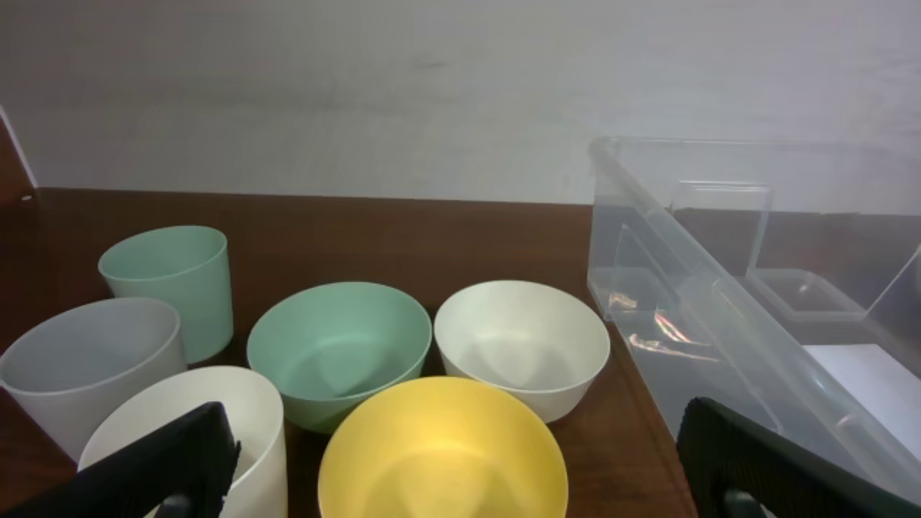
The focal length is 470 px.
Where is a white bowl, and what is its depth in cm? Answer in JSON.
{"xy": [523, 340], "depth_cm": 37.8}
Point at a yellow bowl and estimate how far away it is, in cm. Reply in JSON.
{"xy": [442, 452], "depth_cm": 28.3}
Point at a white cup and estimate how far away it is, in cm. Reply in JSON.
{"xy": [97, 353], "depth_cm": 27.3}
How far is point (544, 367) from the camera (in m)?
0.355
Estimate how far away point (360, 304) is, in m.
0.367
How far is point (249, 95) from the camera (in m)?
0.558
